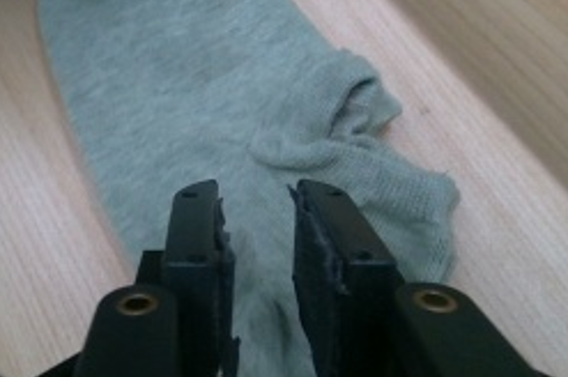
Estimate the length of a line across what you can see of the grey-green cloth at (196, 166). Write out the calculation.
Actual size: about 8.3 cm
Endpoints: (119, 233), (334, 49)
Size in the image = sqrt((334 - 119)^2 + (233 - 49)^2) = 283 px
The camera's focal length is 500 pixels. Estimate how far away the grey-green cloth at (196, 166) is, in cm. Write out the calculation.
Depth = focal length * actual size / size in the image = 500 * 8.3 / 283 = 14.7 cm
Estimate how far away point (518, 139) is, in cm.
14.3
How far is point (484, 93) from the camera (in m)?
0.147
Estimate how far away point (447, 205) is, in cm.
12.9
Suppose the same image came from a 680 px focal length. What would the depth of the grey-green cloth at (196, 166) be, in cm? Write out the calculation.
Depth = focal length * actual size / size in the image = 680 * 8.3 / 283 = 19.9 cm
